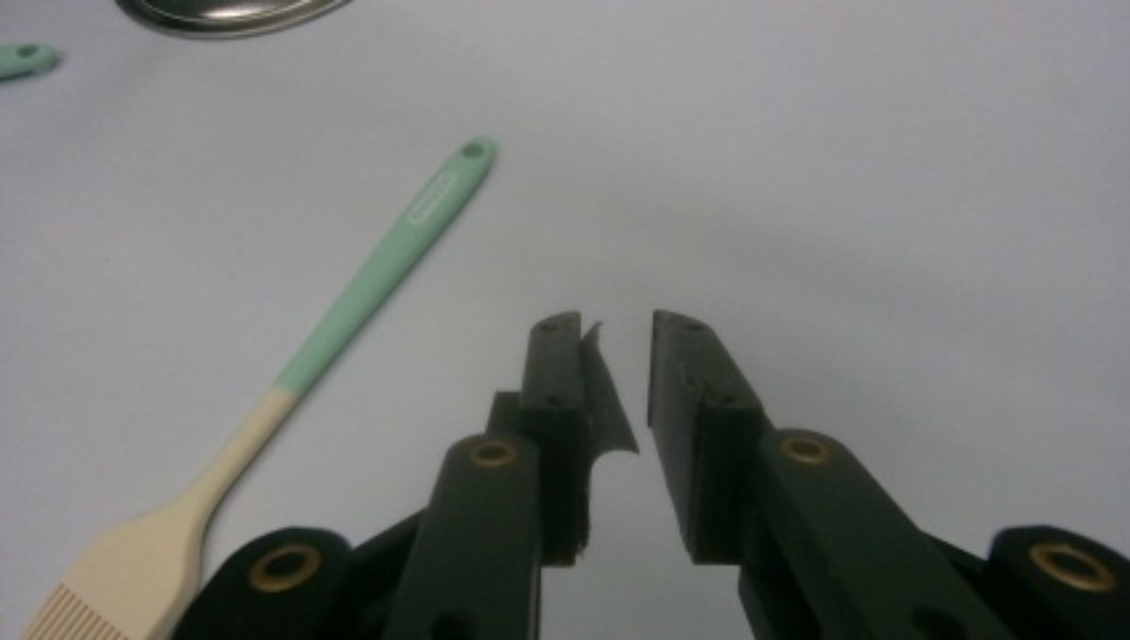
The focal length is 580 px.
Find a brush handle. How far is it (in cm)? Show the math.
Location: (446, 193)
Opposite edges: (199, 505), (488, 139)
Apparent size = sqrt((488 - 199)^2 + (505 - 139)^2) = 466 px
Actual size: about 15.0 cm
Depth = focal length * actual size / apparent size = 580 * 15.0 / 466 = 18.7 cm
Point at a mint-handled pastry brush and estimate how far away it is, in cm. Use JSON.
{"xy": [123, 593], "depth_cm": 14.7}
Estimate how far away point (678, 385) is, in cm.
8.6
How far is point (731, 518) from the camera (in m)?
0.08
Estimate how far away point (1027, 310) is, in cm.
17.7
